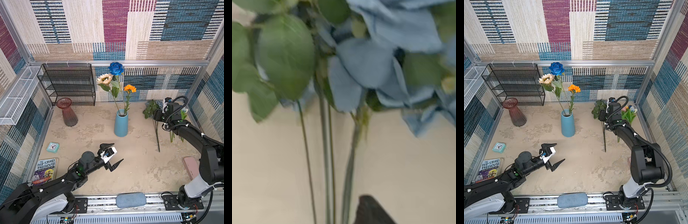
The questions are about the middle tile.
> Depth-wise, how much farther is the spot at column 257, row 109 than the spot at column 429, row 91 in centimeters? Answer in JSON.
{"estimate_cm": 3.9}
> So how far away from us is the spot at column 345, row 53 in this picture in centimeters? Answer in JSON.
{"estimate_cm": 21.6}
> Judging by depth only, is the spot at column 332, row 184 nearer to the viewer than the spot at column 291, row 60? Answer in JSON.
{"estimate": false}
